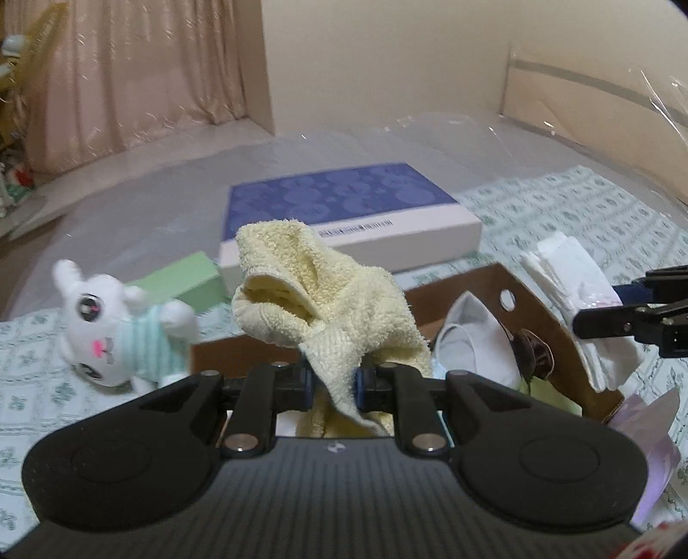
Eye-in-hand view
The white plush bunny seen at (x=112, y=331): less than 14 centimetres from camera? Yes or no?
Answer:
no
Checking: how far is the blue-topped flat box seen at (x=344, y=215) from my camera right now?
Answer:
Looks like 45.1 centimetres.
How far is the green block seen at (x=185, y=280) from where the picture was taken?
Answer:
Estimated at 38.3 centimetres.
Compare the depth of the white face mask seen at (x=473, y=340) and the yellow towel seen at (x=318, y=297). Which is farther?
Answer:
The white face mask is the farther one.
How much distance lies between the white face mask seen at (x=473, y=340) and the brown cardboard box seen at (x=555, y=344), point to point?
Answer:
Around 10.2 centimetres, point to point.
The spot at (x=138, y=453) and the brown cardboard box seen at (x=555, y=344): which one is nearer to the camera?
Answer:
The nearer one is the spot at (x=138, y=453).
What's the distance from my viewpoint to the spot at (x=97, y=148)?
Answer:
Roughly 138.1 centimetres from the viewpoint.
